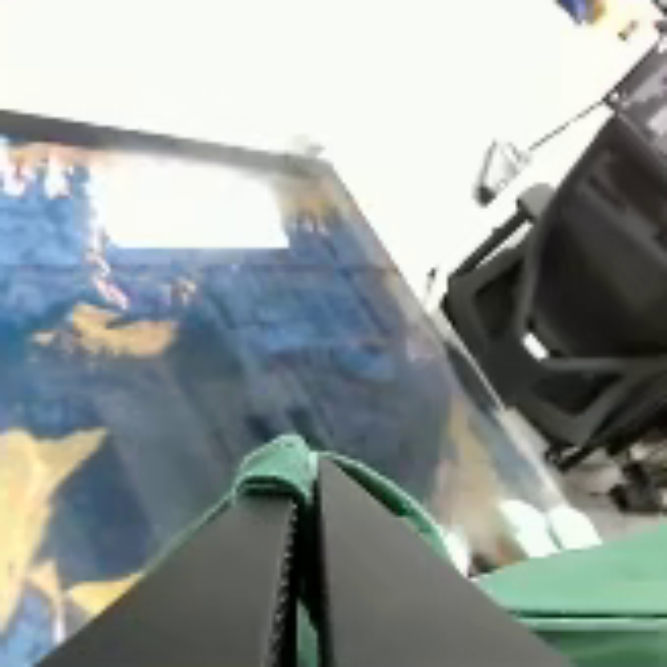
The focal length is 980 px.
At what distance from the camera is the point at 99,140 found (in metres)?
1.210

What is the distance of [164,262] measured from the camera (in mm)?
1139

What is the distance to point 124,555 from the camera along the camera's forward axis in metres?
0.847

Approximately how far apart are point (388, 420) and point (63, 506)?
1.635 feet

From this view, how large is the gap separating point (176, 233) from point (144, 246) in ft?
0.216

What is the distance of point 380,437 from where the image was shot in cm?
120.0

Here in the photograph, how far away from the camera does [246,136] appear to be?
144.6cm

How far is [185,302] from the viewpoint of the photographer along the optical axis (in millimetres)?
1121

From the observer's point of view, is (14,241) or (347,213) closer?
(14,241)

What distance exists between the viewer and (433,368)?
4.481ft

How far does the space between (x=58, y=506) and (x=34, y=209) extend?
1.225 ft

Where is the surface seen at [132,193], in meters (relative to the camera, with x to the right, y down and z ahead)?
(-0.245, -0.171, 1.186)

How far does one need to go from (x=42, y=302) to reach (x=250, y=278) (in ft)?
1.027

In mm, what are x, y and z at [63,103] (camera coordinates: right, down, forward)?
(-338, -288, 1216)

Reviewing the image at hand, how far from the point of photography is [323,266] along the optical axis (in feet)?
4.432

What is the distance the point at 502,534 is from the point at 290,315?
1.252 ft

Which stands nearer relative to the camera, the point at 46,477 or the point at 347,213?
the point at 46,477

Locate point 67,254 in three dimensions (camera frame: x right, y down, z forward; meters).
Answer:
(-0.287, -0.086, 1.045)

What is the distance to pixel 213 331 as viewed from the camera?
1118 mm

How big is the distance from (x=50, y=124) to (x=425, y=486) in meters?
0.630
